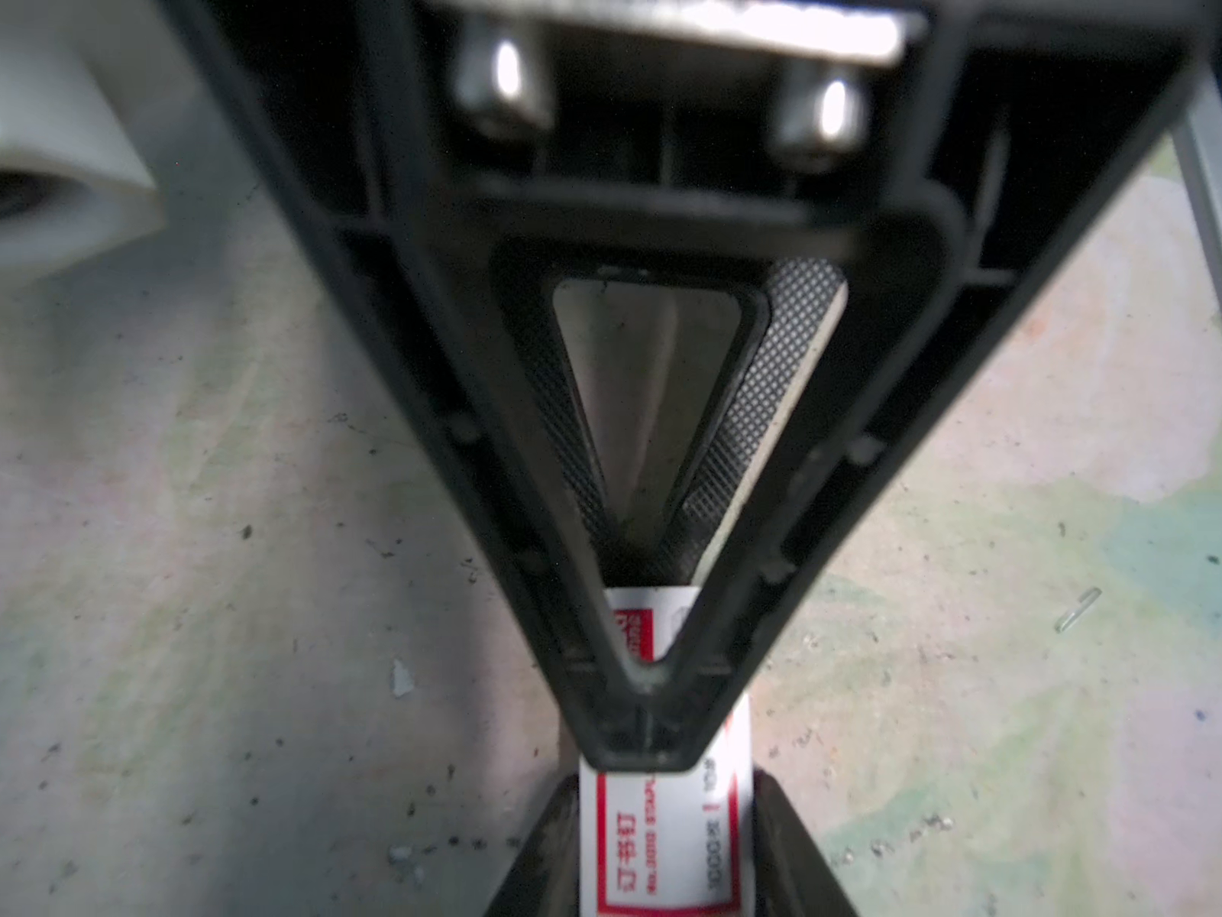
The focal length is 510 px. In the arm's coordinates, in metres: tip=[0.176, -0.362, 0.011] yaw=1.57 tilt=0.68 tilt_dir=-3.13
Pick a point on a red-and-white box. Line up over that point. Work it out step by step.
Red-and-white box: pixel (665, 826)
Where the gripper would land: (659, 799)
Gap right in the picture ≈ 0.001 m
Gap up in the picture ≈ -0.001 m
Picture right, in the arm's axes = (cos(yaw), sin(yaw)) = (cos(1.57), sin(1.57)) = (0.001, 1.000)
Picture up, in the arm's axes = (-sin(yaw), cos(yaw)) = (-1.000, 0.001)
Move = gap right × picture right + gap up × picture up = 0.001 × (0.001, 1.000) + (-0.001) × (-1.000, 0.001) = (0.001, 0.001) m
Goal = tip + move = (0.176, -0.362) + (0.001, 0.001) = (0.177, -0.361) m
Distance to move = √(0.001² + 0.001²) = 0.001 m
Lined up before moving (within 0.02 m)? 0.001 < 0.02, so yes
